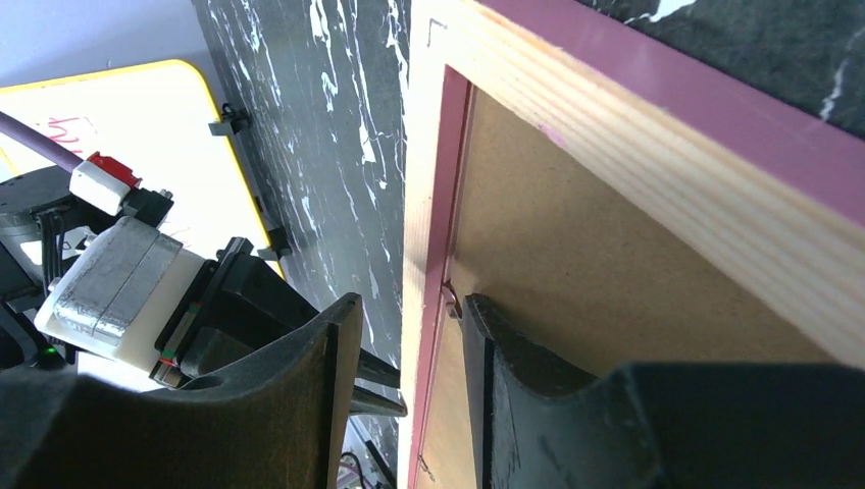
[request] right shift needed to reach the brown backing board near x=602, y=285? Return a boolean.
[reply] True
